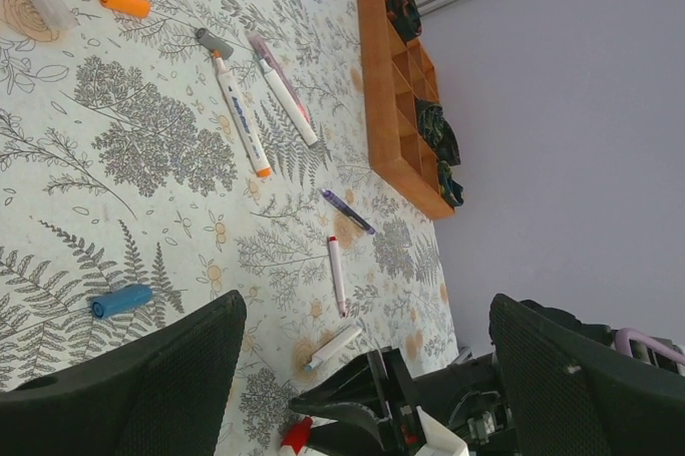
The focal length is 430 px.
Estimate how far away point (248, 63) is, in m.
0.408
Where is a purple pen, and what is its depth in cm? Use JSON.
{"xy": [333, 199], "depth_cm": 49.3}
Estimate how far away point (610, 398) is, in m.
0.074
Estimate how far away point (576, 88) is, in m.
0.815
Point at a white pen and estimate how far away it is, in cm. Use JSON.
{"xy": [247, 129], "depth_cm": 37.4}
